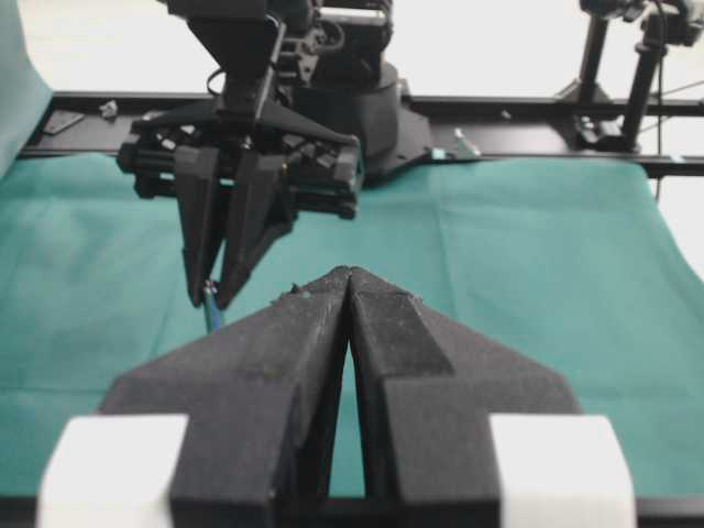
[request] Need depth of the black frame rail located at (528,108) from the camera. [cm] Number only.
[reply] 77.3
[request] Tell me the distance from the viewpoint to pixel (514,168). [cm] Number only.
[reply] 66.7
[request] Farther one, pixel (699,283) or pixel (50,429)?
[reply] pixel (699,283)
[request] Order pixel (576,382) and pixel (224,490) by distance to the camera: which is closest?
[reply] pixel (224,490)
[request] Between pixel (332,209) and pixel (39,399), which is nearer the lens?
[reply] pixel (332,209)
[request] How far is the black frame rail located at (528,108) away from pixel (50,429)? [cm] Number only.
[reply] 58.5
